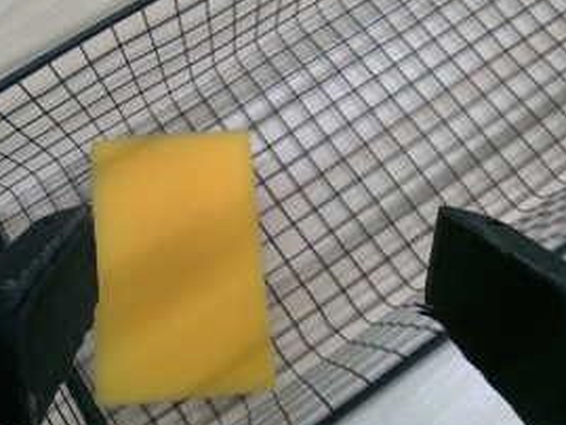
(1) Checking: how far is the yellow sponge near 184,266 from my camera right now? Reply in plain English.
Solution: The depth of the yellow sponge near 184,266 is 18.0 centimetres.
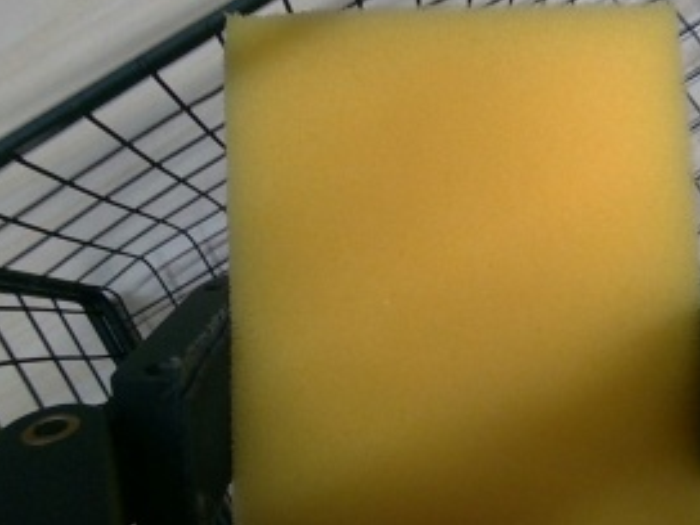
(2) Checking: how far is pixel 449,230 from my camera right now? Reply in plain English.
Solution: The depth of pixel 449,230 is 7.6 centimetres.
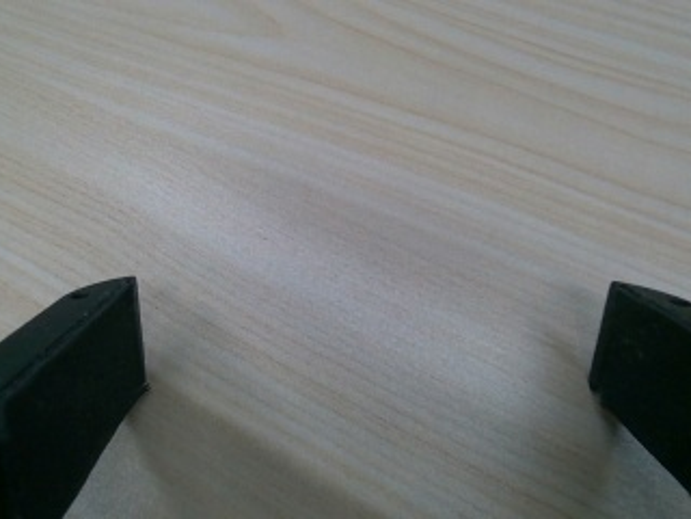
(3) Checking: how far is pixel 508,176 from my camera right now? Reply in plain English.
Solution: The depth of pixel 508,176 is 12.1 centimetres.
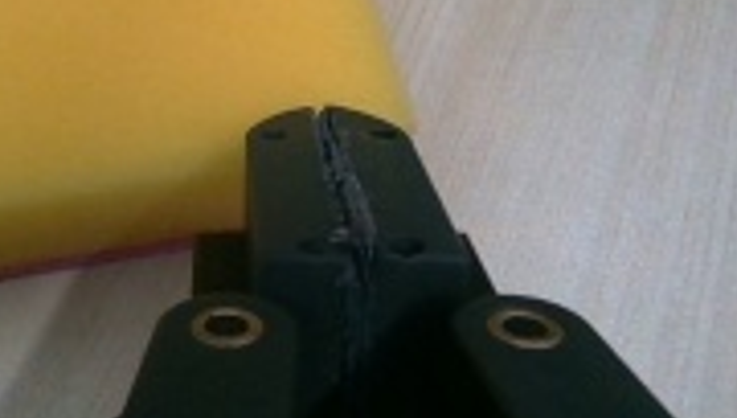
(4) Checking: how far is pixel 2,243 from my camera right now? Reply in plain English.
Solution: The depth of pixel 2,243 is 11.0 centimetres.
